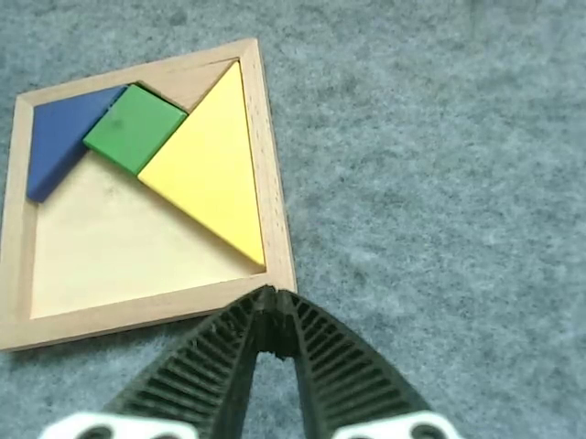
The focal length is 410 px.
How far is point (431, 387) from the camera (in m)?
0.138
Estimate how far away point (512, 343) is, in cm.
13.9
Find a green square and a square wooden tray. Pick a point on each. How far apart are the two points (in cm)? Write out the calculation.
Green square: pixel (134, 126), depth ≈ 18.0 cm
Square wooden tray: pixel (279, 230), depth ≈ 15.5 cm
Difference in the image plane ≈ 7.8 cm
Depth difference = 18.0 - 15.5 = 2.5 cm
Distance = sqrt(difference in the image plane^2 + depth difference^2) = sqrt(7.8^2 + 2.5^2) = 8.2 cm
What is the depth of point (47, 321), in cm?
15.8
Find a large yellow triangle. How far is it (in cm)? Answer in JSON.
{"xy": [212, 175], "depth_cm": 16.7}
